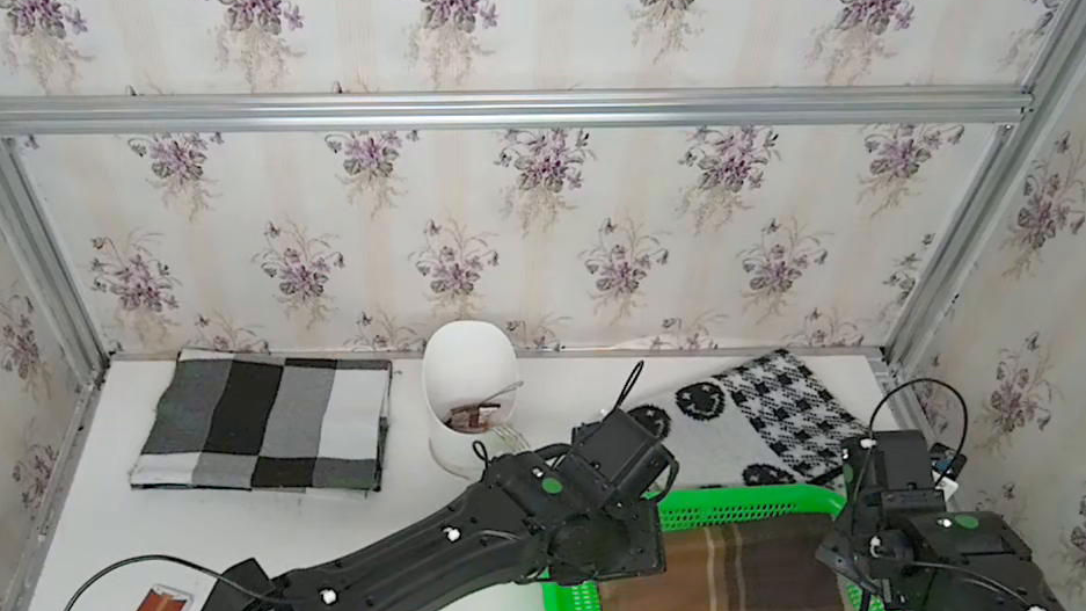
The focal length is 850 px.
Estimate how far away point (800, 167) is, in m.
1.060
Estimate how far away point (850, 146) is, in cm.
104.2
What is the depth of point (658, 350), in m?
1.270
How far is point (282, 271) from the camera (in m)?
1.163
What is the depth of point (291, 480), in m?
1.066
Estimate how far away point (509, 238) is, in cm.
113.4
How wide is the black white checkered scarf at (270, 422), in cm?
31.0
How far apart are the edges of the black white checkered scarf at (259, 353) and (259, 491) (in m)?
0.222
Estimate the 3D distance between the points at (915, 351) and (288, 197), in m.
0.919
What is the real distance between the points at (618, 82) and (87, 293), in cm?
76.5
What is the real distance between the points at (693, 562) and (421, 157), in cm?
58.7
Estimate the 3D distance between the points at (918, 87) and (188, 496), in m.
1.004
